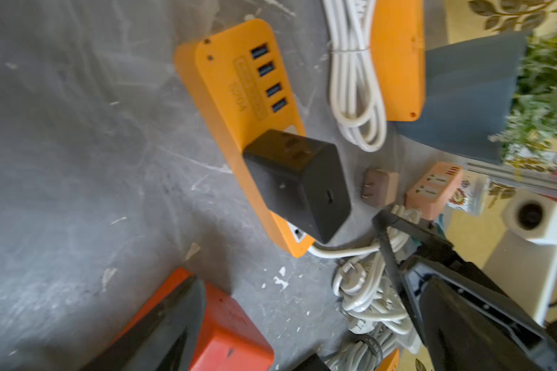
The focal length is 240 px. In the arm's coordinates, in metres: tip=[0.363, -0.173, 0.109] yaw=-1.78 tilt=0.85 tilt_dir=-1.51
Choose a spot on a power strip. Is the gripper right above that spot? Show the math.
Power strip: pixel (230, 67)
Spot straight below the gripper: (202, 209)
Gap right in the picture ≈ 0.010 m
Gap up in the picture ≈ 0.082 m
Picture right, in the arm's axes = (cos(yaw), sin(yaw)) = (cos(-1.78), sin(-1.78)) = (-0.208, -0.978)
Picture up, in the arm's axes = (-sin(yaw), cos(yaw)) = (0.978, -0.208)
Move = gap right · picture right + gap up · picture up = 0.010 · (-0.208, -0.978) + 0.082 · (0.978, -0.208) = (0.078, -0.027) m
Target = tip + move = (0.363, -0.173) + (0.078, -0.027) = (0.441, -0.200) m
Distance to move = √(0.078² + (-0.027)²) = 0.083 m
Lined up (within 0.02 m)? 0.083 ≥ 0.02, so no
